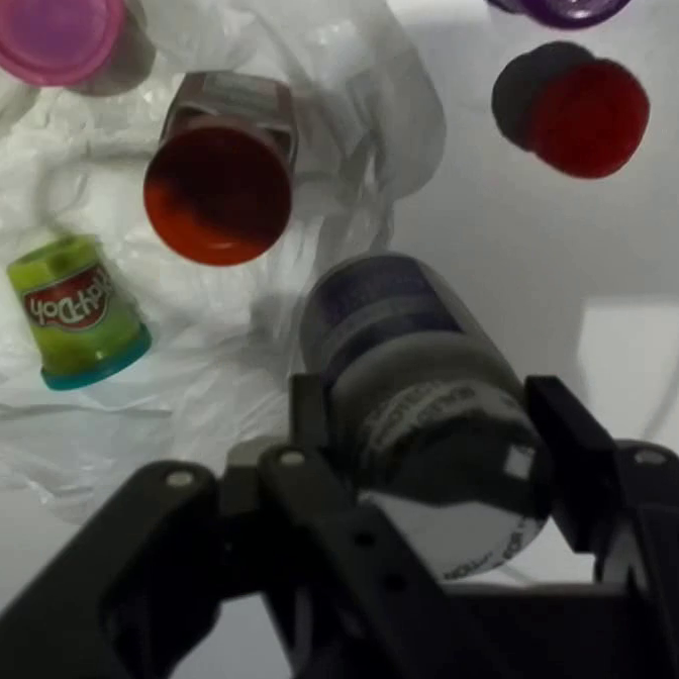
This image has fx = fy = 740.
Q1. Find the true width of the red ball. Use m. Format: JSON
A1. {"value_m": 0.042}

Q2. What's the distance to the red ball from the camera position in m? Format: JSON
A2. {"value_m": 0.280}

